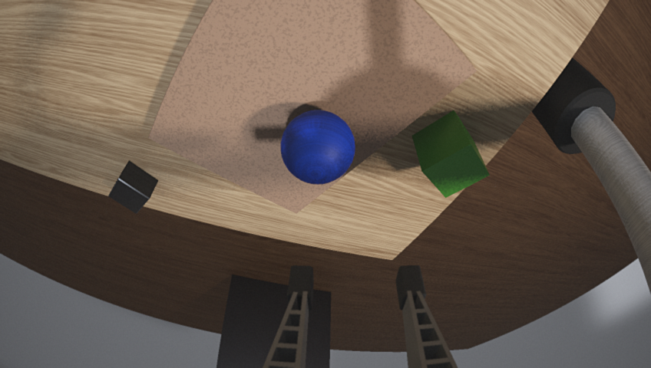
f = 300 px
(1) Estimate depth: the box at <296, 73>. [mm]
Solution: 212 millimetres.
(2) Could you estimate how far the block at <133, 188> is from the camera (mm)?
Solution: 304 millimetres.
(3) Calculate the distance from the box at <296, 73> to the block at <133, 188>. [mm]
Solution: 240 millimetres.
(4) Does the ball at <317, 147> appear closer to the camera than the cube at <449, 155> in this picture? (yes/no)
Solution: Yes.
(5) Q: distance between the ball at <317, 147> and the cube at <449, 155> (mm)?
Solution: 113 millimetres.
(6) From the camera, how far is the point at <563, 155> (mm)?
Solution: 1160 millimetres.
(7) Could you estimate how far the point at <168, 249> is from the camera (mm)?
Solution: 1925 millimetres.
